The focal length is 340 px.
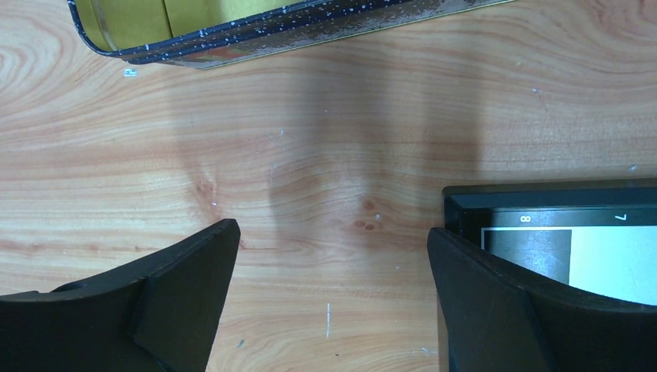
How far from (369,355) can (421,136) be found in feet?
0.408

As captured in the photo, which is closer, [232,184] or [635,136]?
[635,136]

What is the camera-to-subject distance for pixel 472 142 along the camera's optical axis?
0.145m

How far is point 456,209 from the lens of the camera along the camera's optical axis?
139mm

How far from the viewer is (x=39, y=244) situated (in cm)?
23.7

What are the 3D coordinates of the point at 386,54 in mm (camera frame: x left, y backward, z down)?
(-23, -145, -59)

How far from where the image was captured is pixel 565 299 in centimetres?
6.9

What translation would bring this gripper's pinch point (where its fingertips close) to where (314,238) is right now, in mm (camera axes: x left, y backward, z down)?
(10, -28, 7)

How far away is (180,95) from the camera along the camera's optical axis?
17.7cm

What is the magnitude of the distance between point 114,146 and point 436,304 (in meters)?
0.203

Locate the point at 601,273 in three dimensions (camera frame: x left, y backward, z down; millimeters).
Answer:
(-104, -129, 33)

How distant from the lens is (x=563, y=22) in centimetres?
12.6

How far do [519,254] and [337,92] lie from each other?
0.105 m

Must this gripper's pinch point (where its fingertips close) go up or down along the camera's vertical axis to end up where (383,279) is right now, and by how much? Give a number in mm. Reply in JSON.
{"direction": "down", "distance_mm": 28}

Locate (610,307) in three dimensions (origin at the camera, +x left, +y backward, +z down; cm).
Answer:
(-5.1, -6.1, 2.2)

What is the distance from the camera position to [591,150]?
0.438 feet

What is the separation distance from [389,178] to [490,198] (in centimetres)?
4.5

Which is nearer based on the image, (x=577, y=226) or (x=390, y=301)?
(x=577, y=226)

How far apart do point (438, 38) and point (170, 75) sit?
0.135 m

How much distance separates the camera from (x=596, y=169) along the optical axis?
135mm

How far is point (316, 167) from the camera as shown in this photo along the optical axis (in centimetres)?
16.7

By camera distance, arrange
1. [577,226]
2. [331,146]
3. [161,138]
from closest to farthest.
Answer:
1. [577,226]
2. [331,146]
3. [161,138]

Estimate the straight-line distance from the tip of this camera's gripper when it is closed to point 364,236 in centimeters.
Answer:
2.6

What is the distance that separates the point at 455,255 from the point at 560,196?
0.164 feet

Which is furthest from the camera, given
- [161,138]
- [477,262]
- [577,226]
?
[161,138]

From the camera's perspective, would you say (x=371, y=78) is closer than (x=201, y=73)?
Yes

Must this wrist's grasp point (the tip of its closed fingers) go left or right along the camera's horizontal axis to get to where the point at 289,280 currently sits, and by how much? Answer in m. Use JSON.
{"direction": "left", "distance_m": 0.025}
